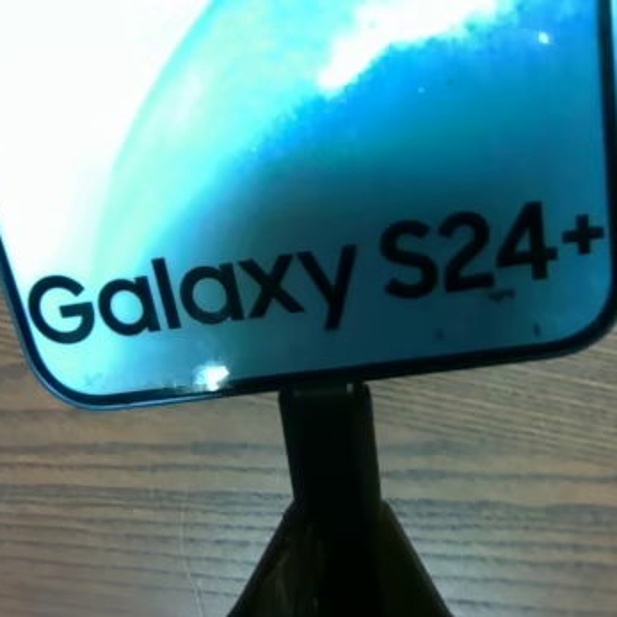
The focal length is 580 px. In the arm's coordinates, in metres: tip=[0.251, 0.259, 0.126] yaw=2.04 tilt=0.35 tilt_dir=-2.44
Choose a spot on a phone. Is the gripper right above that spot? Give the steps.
Phone: pixel (299, 184)
Going straight down, the gripper lands at: (385, 377)
Gap right in the picture ≈ -0.004 m
Gap up in the picture ≈ 0.051 m
Picture right, in the arm's axes = (cos(yaw), sin(yaw)) = (cos(2.04), sin(2.04)) = (-0.452, 0.892)
Picture up, in the arm's axes = (-sin(yaw), cos(yaw)) = (-0.892, -0.452)
Move = gap right × picture right + gap up × picture up = -0.004 × (-0.452, 0.892) + 0.051 × (-0.892, -0.452) = (-0.044, -0.027) m
Goal = tip + move = (0.251, 0.259) + (-0.044, -0.027) = (0.207, 0.232) m
Distance to move = √((-0.044)² + (-0.027)²) = 0.052 m
Lined up (within 0.02 m)? 0.052 ≥ 0.02, so no
